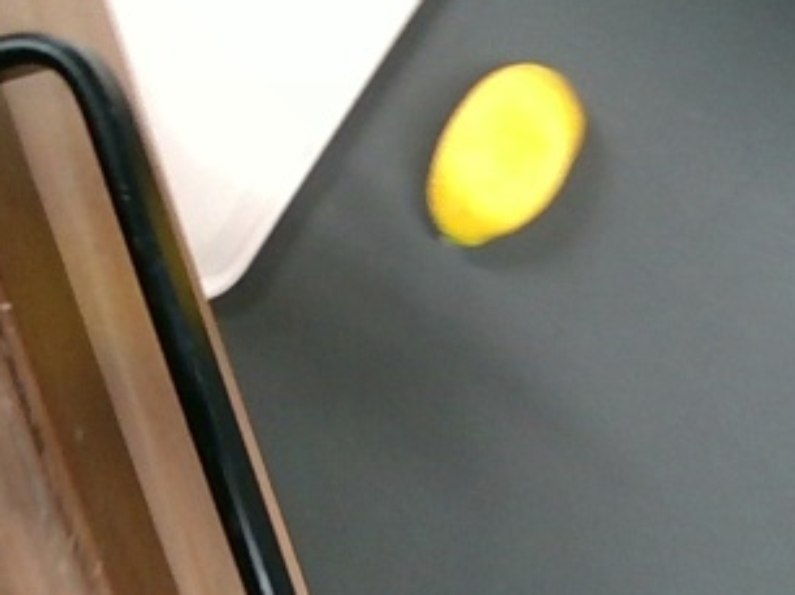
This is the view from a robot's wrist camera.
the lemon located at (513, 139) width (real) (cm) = 5.7
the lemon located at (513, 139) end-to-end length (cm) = 8.4
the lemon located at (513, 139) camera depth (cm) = 42.8
